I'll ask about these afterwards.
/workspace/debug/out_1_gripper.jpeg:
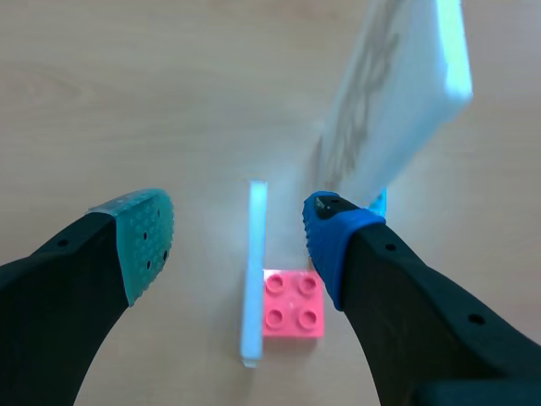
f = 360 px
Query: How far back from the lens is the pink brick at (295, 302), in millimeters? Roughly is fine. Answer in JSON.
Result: {"estimate_mm": 185}
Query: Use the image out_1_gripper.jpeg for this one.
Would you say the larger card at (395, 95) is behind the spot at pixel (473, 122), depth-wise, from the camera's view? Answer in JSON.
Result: {"estimate": false}
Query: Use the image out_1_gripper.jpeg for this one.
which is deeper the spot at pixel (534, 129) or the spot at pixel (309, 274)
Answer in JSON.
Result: {"estimate": "spot at pixel (534, 129)"}
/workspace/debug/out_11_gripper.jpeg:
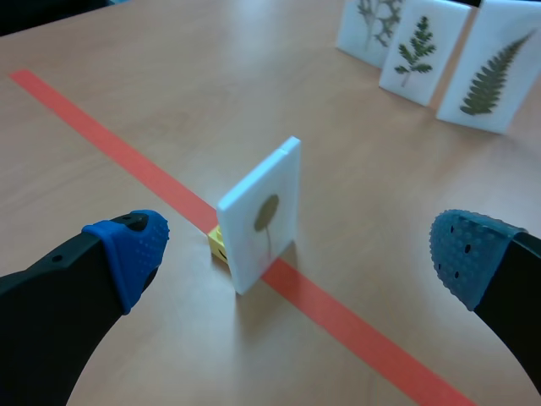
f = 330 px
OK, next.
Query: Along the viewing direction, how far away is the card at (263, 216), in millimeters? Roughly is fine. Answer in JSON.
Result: {"estimate_mm": 173}
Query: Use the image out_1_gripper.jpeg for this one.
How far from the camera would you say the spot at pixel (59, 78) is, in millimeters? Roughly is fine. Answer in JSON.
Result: {"estimate_mm": 255}
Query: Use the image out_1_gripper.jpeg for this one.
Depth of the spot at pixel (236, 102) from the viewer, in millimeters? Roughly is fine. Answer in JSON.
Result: {"estimate_mm": 260}
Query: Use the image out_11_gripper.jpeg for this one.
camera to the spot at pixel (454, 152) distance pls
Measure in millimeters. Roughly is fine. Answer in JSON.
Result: {"estimate_mm": 297}
